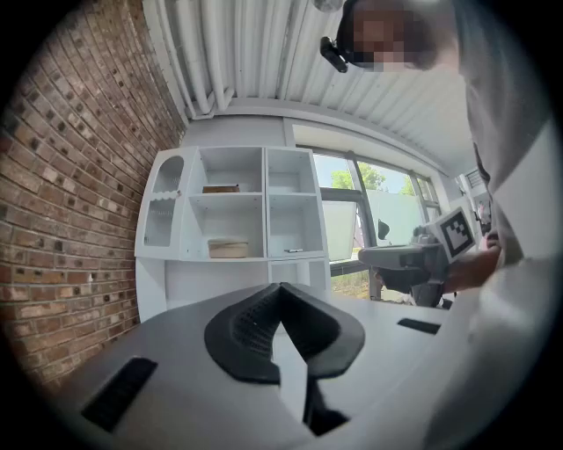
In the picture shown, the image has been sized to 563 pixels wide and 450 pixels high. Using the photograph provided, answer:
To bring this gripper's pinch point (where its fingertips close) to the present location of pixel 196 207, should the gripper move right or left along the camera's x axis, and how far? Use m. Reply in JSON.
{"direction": "left", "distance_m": 0.492}

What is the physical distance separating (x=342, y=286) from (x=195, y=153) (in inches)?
65.32

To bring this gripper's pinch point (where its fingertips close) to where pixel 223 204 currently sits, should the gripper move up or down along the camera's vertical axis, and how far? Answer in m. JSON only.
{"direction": "up", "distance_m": 0.156}

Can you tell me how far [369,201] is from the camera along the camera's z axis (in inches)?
60.93

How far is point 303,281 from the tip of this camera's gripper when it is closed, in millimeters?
853

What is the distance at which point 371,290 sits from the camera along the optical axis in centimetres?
125.7

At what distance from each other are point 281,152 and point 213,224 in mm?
628

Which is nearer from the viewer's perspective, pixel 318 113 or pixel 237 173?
pixel 237 173

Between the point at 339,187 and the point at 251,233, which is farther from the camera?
the point at 339,187

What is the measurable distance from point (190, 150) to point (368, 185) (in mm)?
2007

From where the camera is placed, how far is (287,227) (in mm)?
889

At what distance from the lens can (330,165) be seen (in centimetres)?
158.4

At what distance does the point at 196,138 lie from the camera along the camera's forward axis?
41.32 inches

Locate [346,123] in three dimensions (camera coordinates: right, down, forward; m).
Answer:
(0.800, -1.202, 1.300)

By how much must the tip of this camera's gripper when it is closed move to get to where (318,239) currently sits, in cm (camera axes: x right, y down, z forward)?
(19.1, 3.8, 55.6)

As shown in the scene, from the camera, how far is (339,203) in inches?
56.66

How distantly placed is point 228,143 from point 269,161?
1.927ft

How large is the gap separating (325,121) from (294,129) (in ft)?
1.28

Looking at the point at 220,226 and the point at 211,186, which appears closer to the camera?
the point at 211,186

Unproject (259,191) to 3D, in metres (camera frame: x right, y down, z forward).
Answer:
(-0.147, -0.213, 0.895)

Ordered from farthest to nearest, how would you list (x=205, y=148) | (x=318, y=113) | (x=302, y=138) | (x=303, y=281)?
(x=302, y=138) → (x=318, y=113) → (x=303, y=281) → (x=205, y=148)

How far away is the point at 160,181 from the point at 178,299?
78.0 centimetres

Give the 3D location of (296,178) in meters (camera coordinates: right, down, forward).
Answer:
(0.127, -0.332, 0.988)

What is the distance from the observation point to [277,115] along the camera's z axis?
1.23 m

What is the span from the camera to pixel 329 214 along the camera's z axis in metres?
1.38

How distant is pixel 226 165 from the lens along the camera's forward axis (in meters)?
0.85

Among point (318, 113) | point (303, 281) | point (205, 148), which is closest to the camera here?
point (205, 148)
